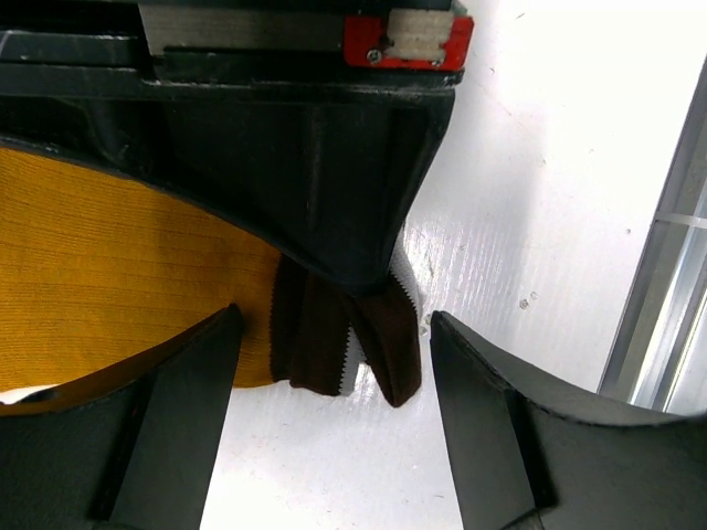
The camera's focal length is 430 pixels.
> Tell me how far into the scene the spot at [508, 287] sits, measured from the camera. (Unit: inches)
Approx. 6.7 in.
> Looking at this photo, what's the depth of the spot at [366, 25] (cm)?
Approx. 6.2 cm.
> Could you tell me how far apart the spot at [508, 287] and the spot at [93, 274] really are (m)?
Approx. 0.149 m.
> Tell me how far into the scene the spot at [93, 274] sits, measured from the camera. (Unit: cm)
Approx. 13.9 cm.
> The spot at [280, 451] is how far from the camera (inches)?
Approx. 6.7 in.
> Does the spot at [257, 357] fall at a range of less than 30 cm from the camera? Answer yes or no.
Yes.
